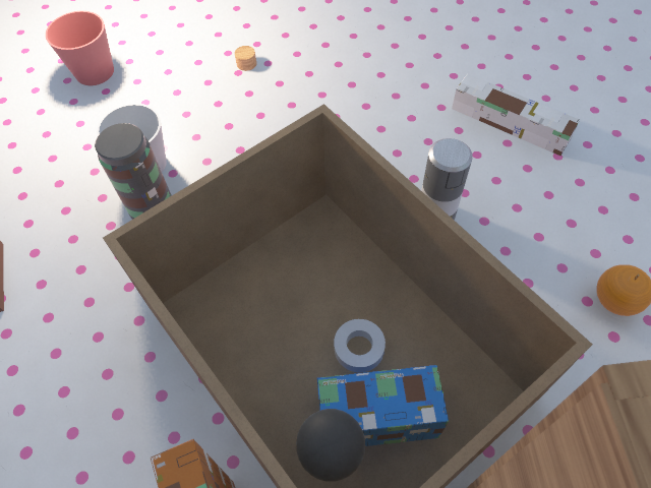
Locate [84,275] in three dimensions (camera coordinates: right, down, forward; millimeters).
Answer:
(-325, 42, 792)

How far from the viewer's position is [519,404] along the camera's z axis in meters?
0.518

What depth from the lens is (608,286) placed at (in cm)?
71.2

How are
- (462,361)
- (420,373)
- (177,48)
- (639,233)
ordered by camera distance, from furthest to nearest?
1. (177,48)
2. (639,233)
3. (462,361)
4. (420,373)

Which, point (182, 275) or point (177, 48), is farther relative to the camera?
point (177, 48)

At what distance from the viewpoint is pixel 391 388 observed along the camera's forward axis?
0.620m

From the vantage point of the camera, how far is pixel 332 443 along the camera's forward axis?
1.754 feet

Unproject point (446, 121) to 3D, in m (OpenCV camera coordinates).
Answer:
(0.189, -0.192, 0.918)

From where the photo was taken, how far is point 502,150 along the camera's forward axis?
2.902 ft

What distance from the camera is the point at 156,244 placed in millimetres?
670

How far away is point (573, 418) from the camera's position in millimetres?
283

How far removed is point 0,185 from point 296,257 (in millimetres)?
465

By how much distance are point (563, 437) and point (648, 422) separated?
0.061 m

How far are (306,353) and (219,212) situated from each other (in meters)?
0.202

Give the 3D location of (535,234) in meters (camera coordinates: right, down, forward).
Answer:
(0.289, -0.013, 0.807)

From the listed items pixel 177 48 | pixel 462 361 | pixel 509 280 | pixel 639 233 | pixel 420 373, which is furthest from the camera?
pixel 177 48

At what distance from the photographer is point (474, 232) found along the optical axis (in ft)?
2.661

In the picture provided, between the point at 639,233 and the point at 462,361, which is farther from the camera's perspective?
the point at 639,233

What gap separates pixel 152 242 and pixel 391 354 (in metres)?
0.314

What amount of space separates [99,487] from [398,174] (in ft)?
1.579

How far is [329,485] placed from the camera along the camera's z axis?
0.643 meters

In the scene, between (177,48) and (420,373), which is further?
(177,48)

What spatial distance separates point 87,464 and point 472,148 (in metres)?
0.668
